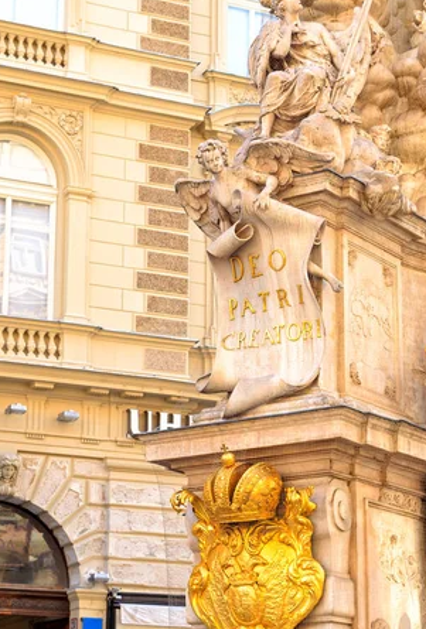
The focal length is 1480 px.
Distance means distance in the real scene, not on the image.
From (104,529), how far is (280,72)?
11.4 metres

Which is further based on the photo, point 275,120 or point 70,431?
point 70,431

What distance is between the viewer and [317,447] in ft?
26.5

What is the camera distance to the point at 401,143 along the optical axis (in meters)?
10.0

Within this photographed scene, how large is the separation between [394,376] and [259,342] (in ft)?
3.15

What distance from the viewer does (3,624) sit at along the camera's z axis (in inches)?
878

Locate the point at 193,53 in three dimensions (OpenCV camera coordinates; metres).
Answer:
(-0.30, -3.94, 22.31)

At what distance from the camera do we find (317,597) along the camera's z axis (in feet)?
26.1

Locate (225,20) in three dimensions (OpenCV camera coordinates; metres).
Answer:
(0.20, -4.52, 22.78)

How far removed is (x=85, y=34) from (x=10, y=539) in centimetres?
715

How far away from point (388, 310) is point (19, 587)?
11045 millimetres

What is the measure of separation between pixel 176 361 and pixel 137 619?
362 cm

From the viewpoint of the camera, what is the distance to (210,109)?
71.5 ft

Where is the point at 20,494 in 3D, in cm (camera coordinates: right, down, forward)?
(-249, 232, 1912)

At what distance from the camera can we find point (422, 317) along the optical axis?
31.5 ft

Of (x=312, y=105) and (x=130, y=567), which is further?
(x=130, y=567)

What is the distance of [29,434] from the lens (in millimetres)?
19384

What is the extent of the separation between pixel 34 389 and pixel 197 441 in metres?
11.0

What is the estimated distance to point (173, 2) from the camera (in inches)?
873

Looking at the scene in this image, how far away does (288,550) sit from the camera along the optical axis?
8119 millimetres
